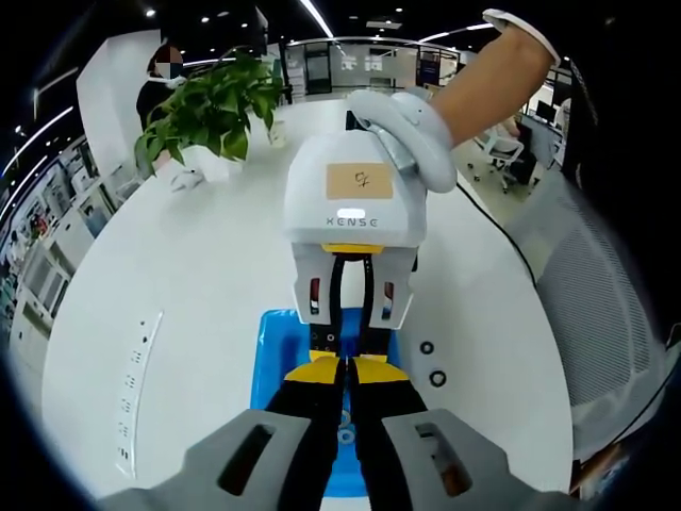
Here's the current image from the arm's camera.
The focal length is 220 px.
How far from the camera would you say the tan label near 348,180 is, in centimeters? The depth is 8.3 cm.
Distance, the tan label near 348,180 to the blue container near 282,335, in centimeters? The distance is about 19.0 cm.
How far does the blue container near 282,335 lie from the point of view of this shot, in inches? The blue container near 282,335 sits about 8.7 in away.
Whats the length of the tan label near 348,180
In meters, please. About 0.025 m, I think.
